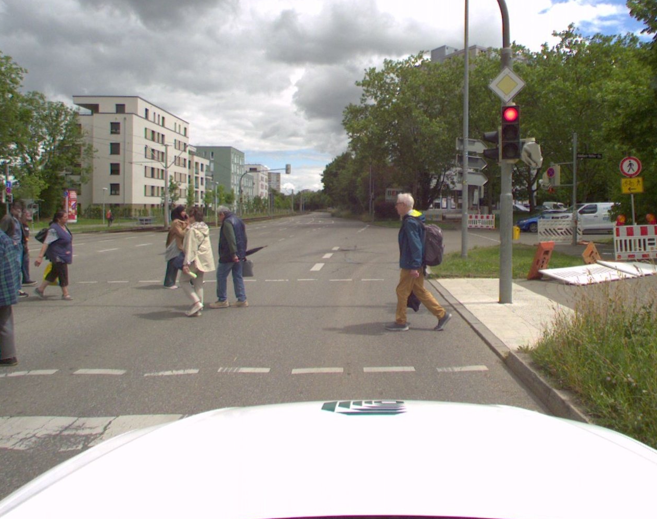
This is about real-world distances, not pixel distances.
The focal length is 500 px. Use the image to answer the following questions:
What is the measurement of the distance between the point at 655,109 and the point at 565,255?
18.3ft

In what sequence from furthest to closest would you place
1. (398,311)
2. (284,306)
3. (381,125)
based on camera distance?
(381,125) → (284,306) → (398,311)

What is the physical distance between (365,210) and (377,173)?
5601 millimetres

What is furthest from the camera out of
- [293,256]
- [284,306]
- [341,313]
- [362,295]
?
[293,256]

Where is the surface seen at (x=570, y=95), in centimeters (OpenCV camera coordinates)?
(1526, -1015, 3008)

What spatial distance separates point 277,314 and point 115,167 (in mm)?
72586

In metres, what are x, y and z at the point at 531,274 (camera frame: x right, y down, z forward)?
(4.31, 0.30, 10.53)

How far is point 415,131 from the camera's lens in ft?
148

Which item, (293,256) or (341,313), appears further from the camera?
(293,256)

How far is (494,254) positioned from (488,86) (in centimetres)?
803

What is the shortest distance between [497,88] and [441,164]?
124ft

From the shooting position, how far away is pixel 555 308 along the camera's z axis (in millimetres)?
4436

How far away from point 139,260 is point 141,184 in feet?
212

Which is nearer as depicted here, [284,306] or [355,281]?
[284,306]

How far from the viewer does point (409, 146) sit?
44.1 metres

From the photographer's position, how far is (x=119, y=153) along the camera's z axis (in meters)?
72.1

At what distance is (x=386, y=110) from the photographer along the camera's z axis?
4177 centimetres

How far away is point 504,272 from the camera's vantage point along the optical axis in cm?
1114

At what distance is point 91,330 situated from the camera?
6954 millimetres

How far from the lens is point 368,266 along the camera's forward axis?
43.9 ft

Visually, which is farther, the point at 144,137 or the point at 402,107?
the point at 144,137

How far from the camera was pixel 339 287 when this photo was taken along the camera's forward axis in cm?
999

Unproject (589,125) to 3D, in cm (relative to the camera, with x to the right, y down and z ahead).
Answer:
(1769, -893, 3251)
